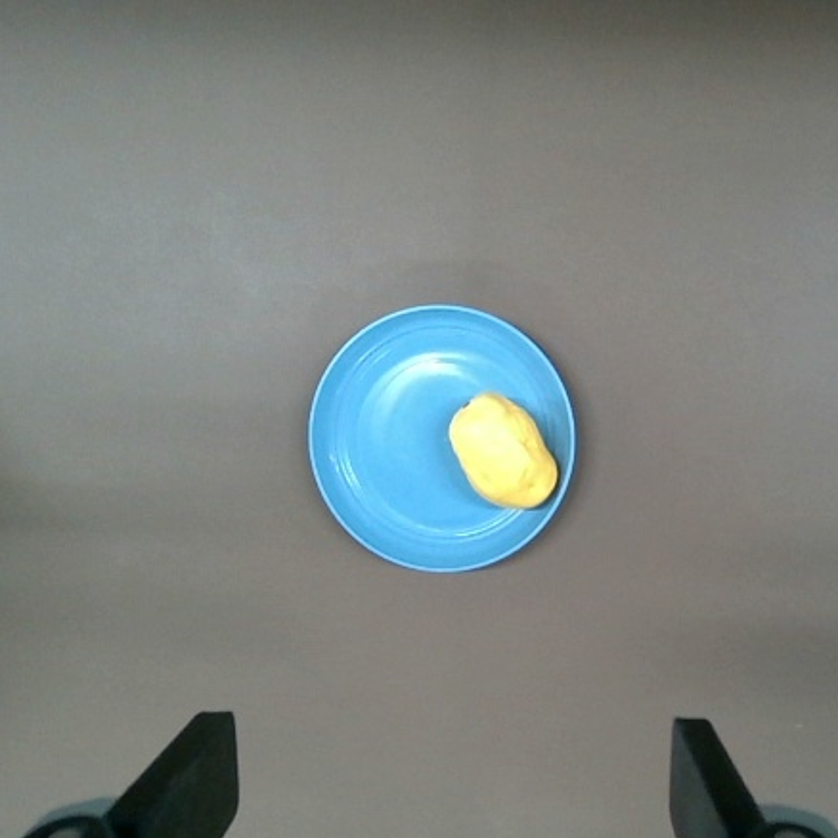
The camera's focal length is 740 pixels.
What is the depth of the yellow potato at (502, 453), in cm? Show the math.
Actual size ≈ 8.8 cm
Edges: (474, 399), (531, 507)
Apparent size = √((531 − 474)² + (507 − 399)²) = 122 px
Distance = focal length × actual size / apparent size = 740 × 8.8 / 122 = 53.4 cm
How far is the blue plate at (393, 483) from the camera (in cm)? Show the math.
Actual size ≈ 19.9 cm
Edges: (442, 305), (442, 571)
Apparent size = 571 − 305 = 266 px
Distance = focal length × actual size / apparent size = 740 × 19.9 / 266 = 55.4 cm
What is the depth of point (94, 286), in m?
0.582
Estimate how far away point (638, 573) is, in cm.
57.1
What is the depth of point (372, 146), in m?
0.552
